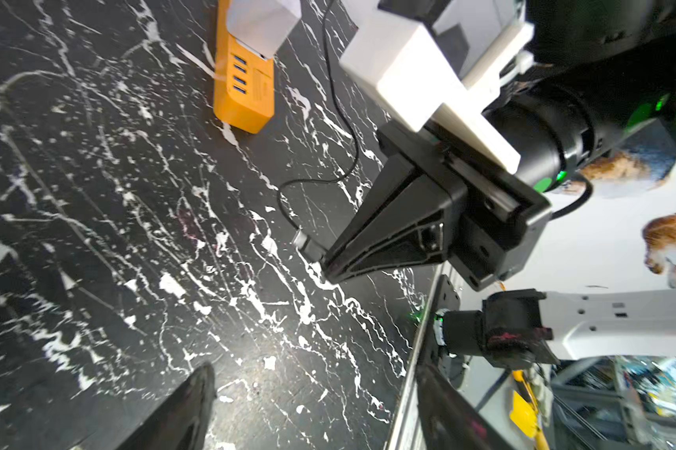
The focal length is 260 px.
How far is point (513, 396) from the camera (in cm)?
59.9
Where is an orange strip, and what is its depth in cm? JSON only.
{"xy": [243, 93], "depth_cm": 24.1}
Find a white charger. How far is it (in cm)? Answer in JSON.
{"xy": [264, 24], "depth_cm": 24.0}
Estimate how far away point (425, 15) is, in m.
0.074
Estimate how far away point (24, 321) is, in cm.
14.3
